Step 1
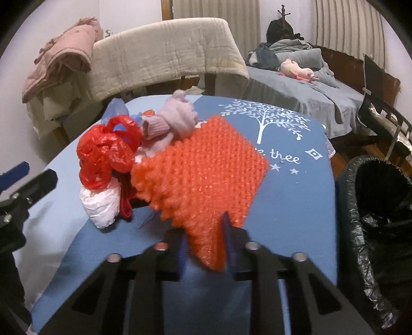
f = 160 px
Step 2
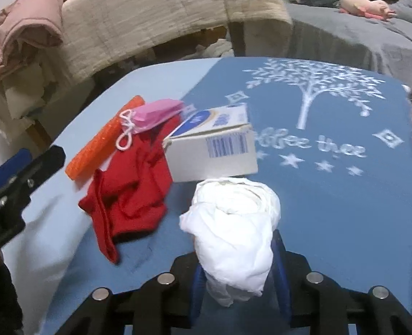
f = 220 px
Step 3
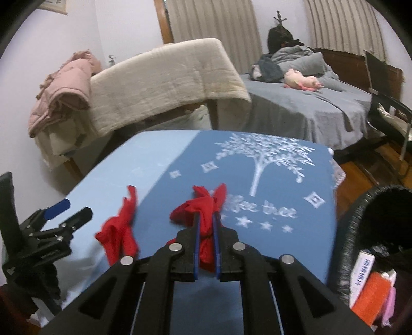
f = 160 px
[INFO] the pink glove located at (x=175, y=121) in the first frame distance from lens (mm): 129
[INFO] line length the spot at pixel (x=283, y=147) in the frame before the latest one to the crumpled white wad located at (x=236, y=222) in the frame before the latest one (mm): 122
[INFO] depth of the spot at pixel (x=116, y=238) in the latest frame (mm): 185
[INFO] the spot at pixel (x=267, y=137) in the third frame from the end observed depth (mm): 247
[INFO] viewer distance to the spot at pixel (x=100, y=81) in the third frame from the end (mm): 465
